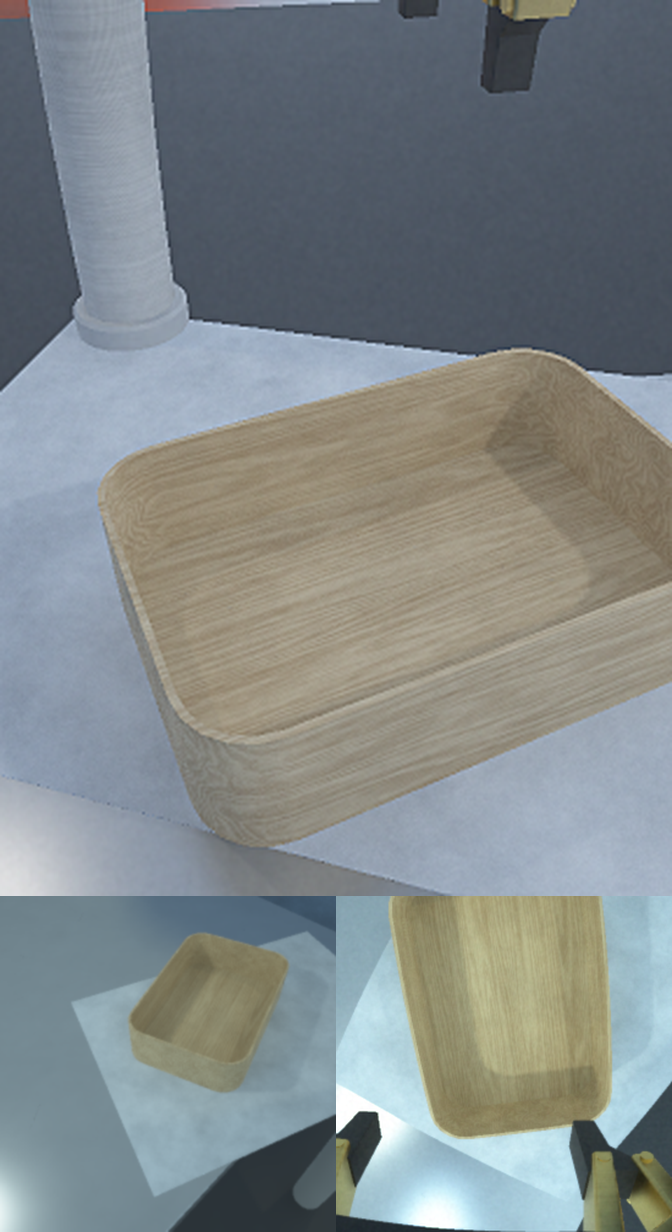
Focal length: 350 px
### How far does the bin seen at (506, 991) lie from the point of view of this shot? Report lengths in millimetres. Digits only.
402

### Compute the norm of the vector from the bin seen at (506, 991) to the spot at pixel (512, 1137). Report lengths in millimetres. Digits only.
200

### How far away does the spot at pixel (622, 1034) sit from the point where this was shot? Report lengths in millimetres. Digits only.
426

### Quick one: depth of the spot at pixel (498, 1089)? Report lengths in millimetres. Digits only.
447

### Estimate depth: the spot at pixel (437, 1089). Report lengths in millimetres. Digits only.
412

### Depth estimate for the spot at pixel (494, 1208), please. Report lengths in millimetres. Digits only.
528

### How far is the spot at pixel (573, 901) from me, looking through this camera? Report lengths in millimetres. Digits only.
364

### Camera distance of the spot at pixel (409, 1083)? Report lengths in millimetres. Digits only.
445

